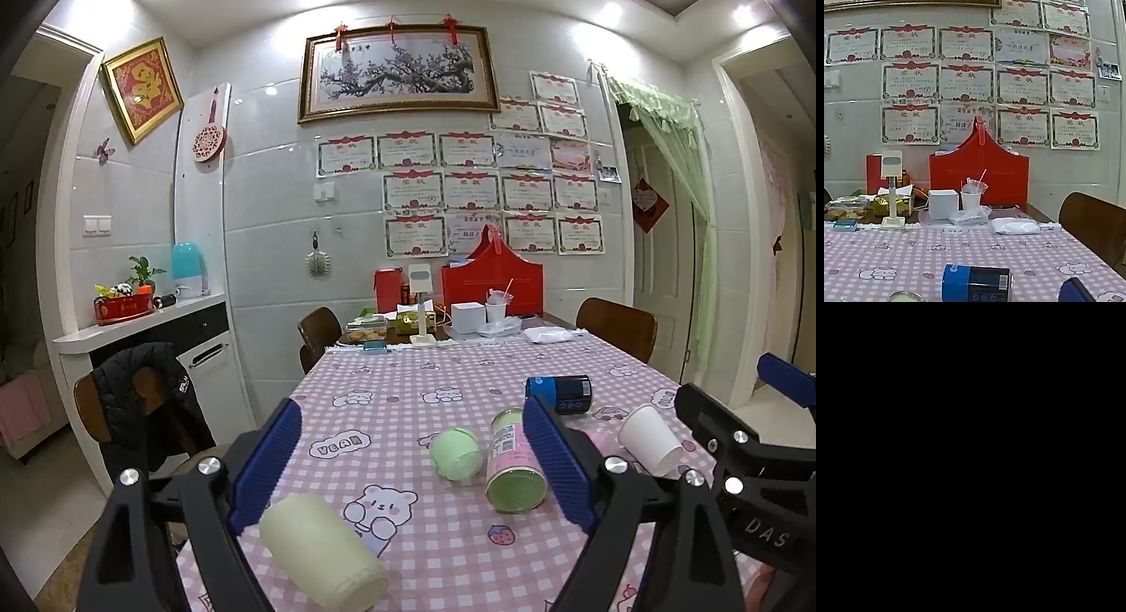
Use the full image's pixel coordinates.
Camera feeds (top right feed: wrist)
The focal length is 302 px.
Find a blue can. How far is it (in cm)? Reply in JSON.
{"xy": [978, 285], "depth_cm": 45.8}
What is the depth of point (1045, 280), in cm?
56.4
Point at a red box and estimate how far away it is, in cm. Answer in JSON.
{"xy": [1005, 172], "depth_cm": 122.5}
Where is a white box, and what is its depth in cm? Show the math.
Location: (942, 203)
Opposite edges: (928, 205), (958, 205)
Apparent span = 958 - 928 = 30 px
Physical span ≈ 10.7 cm
Depth = focal length × physical span / apparent span = 302 × 10.7 / 30 = 107.7 cm
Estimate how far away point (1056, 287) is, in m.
0.532
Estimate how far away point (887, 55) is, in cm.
133.4
